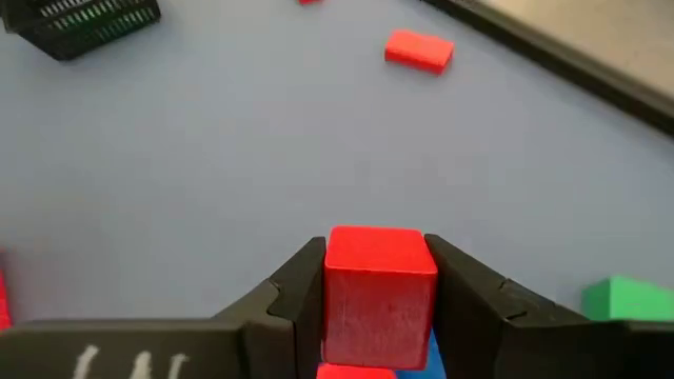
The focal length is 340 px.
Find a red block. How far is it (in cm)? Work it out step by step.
Pixel: (379, 276)
Endpoints: (324, 294), (434, 301)
Span in the image = √((434 - 324)² + (301 - 294)²) = 110 px
True span ≈ 2.6 cm
Distance = focal length · true span / span in the image = 340 · 2.6 / 110 = 8.0 cm
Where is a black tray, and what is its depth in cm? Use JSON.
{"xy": [79, 26], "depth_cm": 35.9}
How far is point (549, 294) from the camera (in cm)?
21.2
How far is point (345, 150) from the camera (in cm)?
28.1
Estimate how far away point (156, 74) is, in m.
0.352
